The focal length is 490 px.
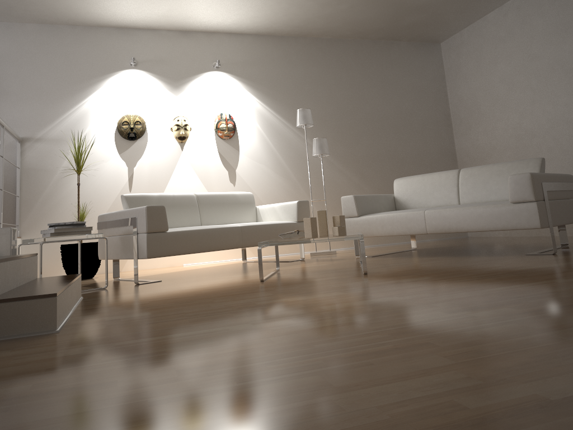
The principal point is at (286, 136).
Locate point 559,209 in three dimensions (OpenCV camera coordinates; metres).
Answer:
(2.04, 0.54, 3.65)

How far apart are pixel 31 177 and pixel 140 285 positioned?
236 centimetres

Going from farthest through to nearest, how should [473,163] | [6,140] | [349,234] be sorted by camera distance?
[473,163] > [6,140] > [349,234]

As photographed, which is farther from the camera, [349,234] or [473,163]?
[473,163]

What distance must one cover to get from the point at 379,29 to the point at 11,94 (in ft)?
14.7

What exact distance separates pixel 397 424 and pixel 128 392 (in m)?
0.62

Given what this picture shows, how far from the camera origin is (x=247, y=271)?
4078 millimetres

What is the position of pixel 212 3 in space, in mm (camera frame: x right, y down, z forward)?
(-811, -1460, 5363)

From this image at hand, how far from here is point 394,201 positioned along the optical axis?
4953 mm

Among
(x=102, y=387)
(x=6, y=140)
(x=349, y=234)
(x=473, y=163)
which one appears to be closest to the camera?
(x=102, y=387)

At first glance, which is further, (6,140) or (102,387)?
(6,140)

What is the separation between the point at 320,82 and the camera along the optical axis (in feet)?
21.3

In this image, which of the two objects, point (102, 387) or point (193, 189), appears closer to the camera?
point (102, 387)

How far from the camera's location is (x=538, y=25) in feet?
18.1

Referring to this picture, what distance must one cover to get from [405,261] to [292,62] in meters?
3.33

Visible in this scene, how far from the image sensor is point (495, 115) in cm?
619

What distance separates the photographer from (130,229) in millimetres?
3828

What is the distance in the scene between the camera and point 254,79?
20.3 ft

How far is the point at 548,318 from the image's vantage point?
1.51 metres

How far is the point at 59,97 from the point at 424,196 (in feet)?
13.3

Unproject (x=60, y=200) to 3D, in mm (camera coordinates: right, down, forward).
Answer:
(-2421, 680, 5240)

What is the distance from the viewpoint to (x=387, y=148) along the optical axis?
660cm

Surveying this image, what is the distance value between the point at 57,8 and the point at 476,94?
5185 millimetres
